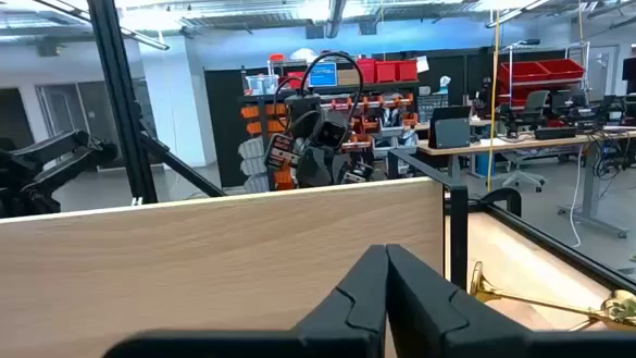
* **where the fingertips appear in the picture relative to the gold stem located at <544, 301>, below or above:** above
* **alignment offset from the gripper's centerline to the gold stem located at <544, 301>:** right: 23.3 cm; down: 22.0 cm
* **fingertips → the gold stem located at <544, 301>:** 41.8 cm
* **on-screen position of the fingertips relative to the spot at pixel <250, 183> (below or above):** below
